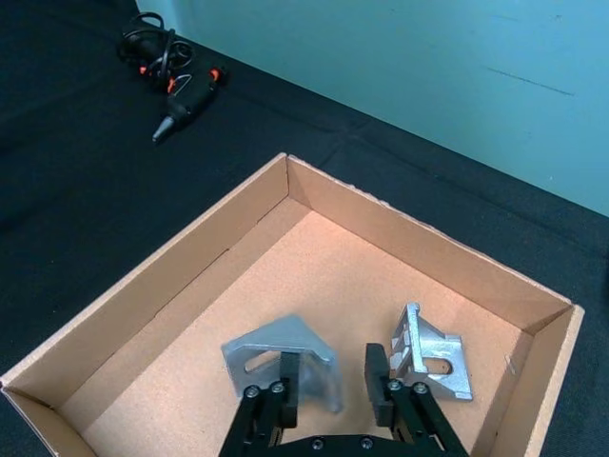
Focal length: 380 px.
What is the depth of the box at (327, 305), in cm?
19.6
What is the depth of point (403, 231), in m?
0.238
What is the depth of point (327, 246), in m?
0.262
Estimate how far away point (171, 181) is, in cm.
30.3
